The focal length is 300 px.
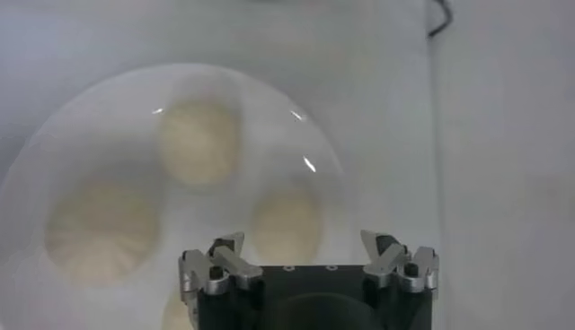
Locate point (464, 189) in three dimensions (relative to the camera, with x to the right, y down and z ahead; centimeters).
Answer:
(23.6, 2.9, 40.2)

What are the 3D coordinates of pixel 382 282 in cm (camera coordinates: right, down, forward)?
(4.5, 5.7, 14.7)

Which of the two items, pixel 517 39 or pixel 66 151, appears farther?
pixel 517 39

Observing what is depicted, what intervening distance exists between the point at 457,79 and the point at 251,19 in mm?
293

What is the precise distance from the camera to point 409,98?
0.439 meters

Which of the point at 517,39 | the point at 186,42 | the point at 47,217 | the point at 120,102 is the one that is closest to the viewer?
the point at 47,217

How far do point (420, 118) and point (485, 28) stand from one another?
0.137m

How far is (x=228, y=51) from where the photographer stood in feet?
1.070

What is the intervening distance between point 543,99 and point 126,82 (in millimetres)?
426

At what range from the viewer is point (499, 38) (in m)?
0.365

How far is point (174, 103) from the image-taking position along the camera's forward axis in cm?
28.6

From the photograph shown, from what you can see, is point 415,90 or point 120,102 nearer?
point 120,102

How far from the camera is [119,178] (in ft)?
0.864

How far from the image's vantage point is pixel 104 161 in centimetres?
25.9

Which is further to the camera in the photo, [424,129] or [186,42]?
[424,129]

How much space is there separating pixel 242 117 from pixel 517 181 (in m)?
0.322

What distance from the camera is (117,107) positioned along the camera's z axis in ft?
0.865

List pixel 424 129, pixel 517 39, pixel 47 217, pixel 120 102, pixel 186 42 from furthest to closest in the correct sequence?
pixel 424 129, pixel 517 39, pixel 186 42, pixel 120 102, pixel 47 217

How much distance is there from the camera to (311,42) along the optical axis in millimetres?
375

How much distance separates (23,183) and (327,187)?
0.280m

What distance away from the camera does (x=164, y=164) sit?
0.281m

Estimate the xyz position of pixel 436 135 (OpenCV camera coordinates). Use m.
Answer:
(0.220, -0.049, 0.449)

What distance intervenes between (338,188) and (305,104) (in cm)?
10.9
